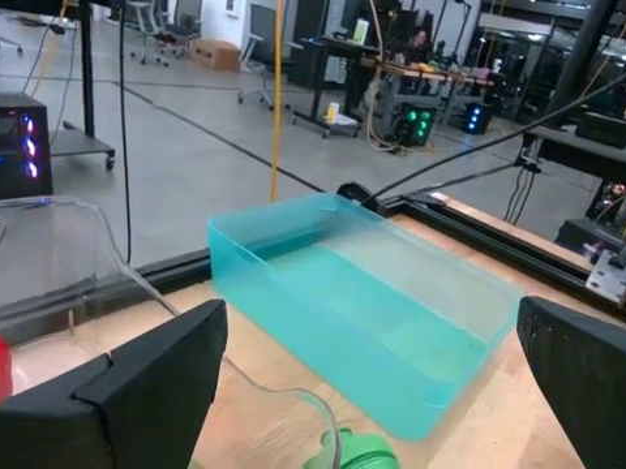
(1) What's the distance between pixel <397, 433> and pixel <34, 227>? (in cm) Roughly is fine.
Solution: 28 centimeters
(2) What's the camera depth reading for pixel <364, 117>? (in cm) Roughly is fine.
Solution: 501 centimeters
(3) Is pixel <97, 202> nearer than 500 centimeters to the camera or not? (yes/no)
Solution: yes
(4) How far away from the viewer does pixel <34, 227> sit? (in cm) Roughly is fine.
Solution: 28 centimeters
